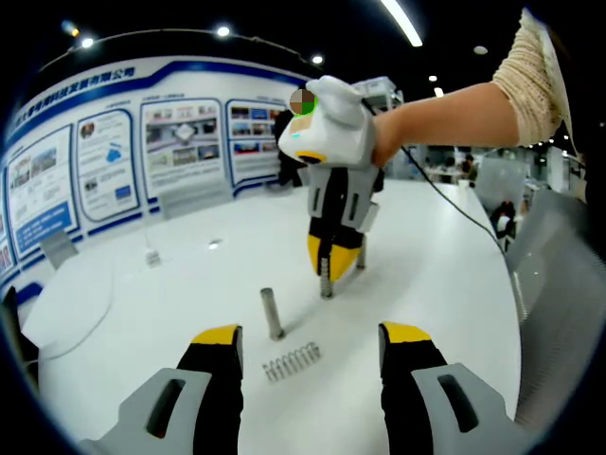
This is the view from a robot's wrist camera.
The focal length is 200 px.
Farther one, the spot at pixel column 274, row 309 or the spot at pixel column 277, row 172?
The spot at pixel column 277, row 172
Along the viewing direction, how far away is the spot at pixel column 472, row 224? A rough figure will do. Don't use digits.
Forty-three centimetres
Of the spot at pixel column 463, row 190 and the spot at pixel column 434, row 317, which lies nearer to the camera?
The spot at pixel column 434, row 317
